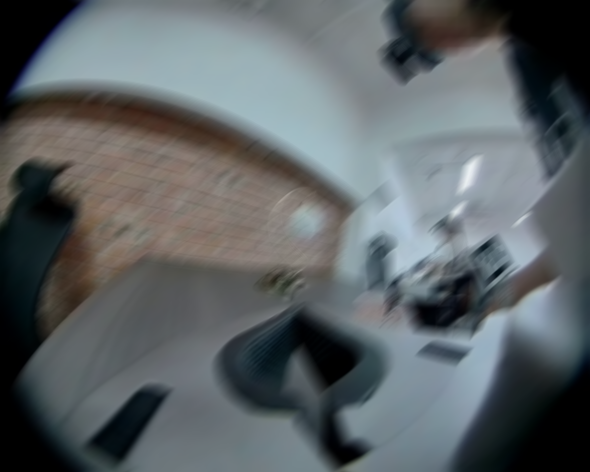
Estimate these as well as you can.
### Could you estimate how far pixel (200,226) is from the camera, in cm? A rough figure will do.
Looks like 58 centimetres.

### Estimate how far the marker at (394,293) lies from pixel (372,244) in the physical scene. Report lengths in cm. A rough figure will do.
That's roughly 128 centimetres.

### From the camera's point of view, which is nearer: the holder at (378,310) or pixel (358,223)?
It looks like the holder at (378,310) is nearer.

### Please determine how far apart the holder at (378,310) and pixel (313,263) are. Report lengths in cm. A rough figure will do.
Around 89 centimetres, point to point.

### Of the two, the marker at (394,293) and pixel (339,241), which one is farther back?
Probably pixel (339,241).

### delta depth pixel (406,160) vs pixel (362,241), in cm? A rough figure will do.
Pixel (406,160) is farther by 109 centimetres.

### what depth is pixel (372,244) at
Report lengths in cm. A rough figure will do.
Roughly 129 centimetres.

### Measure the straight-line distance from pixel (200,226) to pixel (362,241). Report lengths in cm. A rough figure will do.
Roughly 120 centimetres.

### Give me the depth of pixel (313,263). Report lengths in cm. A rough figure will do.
107 centimetres from the camera.

